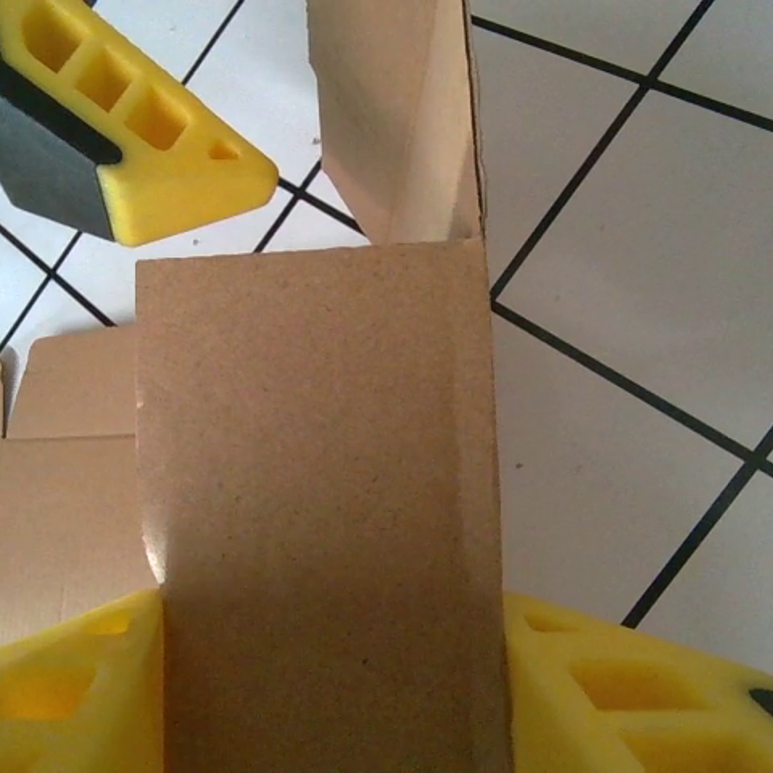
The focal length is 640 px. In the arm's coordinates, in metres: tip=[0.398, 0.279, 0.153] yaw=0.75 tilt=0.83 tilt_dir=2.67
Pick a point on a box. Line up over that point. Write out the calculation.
Box: at (310, 495)
Where the gripper would land: (329, 628)
Gap right in the image ~ 0.003 m
Gap up in the image ~ 0.018 m
Image right, in the arm's axes = (cos(yaw), sin(yaw)) = (cos(0.75), sin(0.75)) = (0.732, 0.682)
Image up, in the arm's axes = (-sin(yaw), cos(yaw)) = (-0.682, 0.732)
Move = gap right * image right + gap up * image up = 0.003 * (0.732, 0.682) + 0.018 * (-0.682, 0.732) = (-0.010, 0.015) m
Target = tip + move = (0.398, 0.279) + (-0.010, 0.015) = (0.388, 0.294) m
Length of the move = sqrt((-0.010)**2 + 0.015**2) = 0.018 m
Lined up before moving (within 0.02 m)? 0.018 < 0.02, so yes
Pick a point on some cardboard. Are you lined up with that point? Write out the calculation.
Cardboard: at (31, 522)
Where the gripper would land: (329, 628)
Gap right in the image ~ -0.200 m
Gap up in the image ~ 0.037 m
Image right, in the arm's axes = (cos(yaw), sin(yaw)) = (cos(0.75), sin(0.75)) = (0.732, 0.682)
Image up, in the arm's axes = (-sin(yaw), cos(yaw)) = (-0.682, 0.732)
Move = gap right * image right + gap up * image up = -0.200 * (0.732, 0.682) + 0.037 * (-0.682, 0.732) = (-0.172, -0.109) m
Target = tip + move = (0.398, 0.279) + (-0.172, -0.109) = (0.226, 0.170) m
Length of the move = sqrt((-0.172)**2 + (-0.109)**2) = 0.204 m
Lined up (within 0.02 m)? 0.204 >= 0.02, so no
